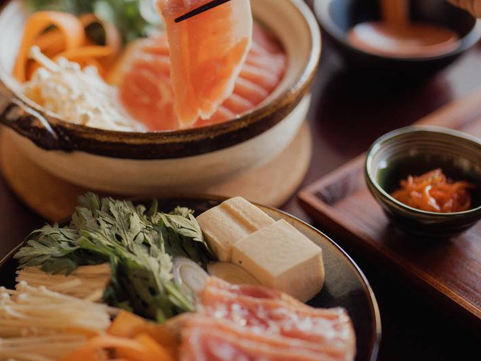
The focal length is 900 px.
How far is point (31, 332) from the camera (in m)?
0.509
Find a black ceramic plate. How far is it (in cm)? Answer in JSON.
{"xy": [329, 296], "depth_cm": 52.5}
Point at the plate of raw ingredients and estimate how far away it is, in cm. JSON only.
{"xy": [166, 336], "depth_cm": 49.2}
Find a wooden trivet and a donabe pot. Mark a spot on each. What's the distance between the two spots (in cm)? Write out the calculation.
Wooden trivet: pixel (66, 192), depth ~ 67.6 cm
Donabe pot: pixel (159, 147), depth ~ 58.4 cm
Gap in the image plane ~ 7.6 cm
Depth gap = 67.6 - 58.4 = 9.2 cm
Straight-line distance = sqrt(gap in the image plane**2 + depth gap**2) = sqrt(7.6**2 + 9.2**2) = 11.9 cm
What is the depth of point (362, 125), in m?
0.737
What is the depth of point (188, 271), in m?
0.532
